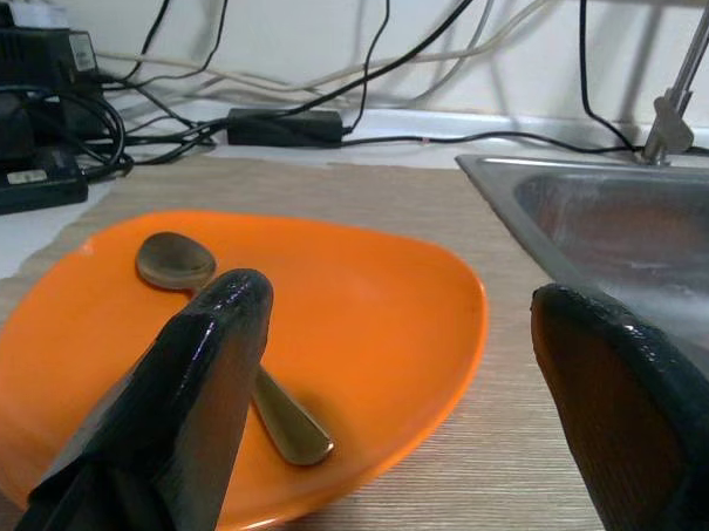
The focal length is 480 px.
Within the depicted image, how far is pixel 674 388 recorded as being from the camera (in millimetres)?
62

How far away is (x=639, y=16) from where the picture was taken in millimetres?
560

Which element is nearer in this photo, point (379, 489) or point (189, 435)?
point (189, 435)

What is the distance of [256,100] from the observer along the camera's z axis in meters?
0.58

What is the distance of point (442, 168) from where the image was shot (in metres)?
0.52

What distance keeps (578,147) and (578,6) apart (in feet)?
0.56

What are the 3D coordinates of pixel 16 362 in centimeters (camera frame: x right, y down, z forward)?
(-13.4, 3.9, 18.9)

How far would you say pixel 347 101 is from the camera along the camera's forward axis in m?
0.58

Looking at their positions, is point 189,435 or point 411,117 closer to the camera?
point 189,435

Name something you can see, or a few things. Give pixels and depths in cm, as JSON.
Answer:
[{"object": "bronze-coloured spoon", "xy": [292, 426], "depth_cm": 17.4}]

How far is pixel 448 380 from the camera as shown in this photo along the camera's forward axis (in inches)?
7.91

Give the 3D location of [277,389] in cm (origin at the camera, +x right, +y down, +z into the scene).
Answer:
(-3.1, 5.0, 18.9)

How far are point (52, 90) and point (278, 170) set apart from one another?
23.6 cm

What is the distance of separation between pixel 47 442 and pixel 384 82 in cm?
53.6

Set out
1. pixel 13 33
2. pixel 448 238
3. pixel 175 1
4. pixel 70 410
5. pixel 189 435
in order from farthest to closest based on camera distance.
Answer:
pixel 175 1
pixel 13 33
pixel 448 238
pixel 70 410
pixel 189 435

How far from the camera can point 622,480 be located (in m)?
0.07

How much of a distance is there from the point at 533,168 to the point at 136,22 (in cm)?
48.8

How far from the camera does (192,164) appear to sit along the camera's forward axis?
0.47 m
